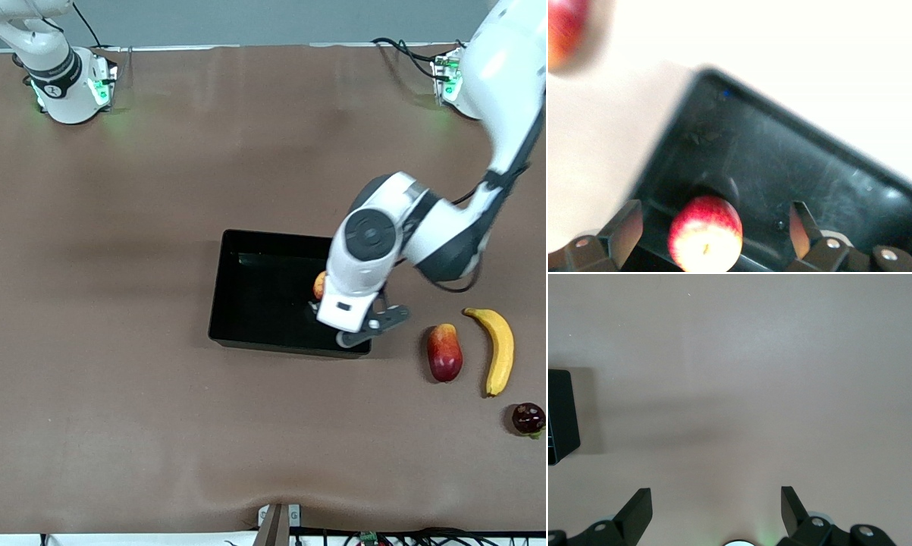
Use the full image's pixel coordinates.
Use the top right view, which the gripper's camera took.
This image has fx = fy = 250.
How far ahead along the tool axis is the apple at column 706, row 233 from the TCP? No need to be exact. -> 0.07 m
Whether the apple at column 706, row 233 is to the gripper's right. -> no
Need the vertical delta between the gripper's pointing axis and the apple at column 706, row 233 in gripper coordinates. No need to be exact. -> down: 0.05 m
